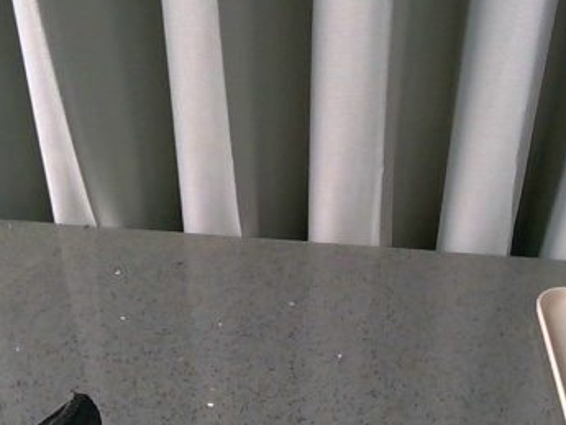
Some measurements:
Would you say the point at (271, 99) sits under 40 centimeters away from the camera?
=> No
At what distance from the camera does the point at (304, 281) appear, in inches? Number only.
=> 23.4
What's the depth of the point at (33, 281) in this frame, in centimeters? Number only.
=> 59.6
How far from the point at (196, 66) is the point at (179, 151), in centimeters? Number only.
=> 9.3
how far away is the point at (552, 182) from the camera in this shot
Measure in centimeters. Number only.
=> 61.6
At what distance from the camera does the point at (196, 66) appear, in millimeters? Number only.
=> 586
